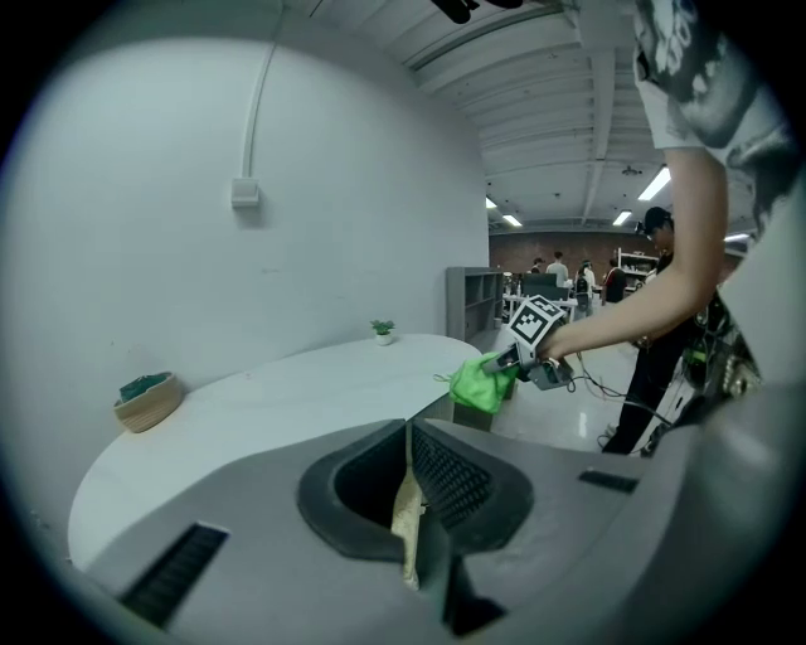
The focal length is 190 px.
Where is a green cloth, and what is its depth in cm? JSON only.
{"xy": [480, 391], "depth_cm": 42.7}
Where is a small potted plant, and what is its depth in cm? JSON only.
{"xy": [382, 328], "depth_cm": 70.0}
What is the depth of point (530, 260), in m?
4.231
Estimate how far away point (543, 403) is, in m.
1.518
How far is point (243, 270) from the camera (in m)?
0.499
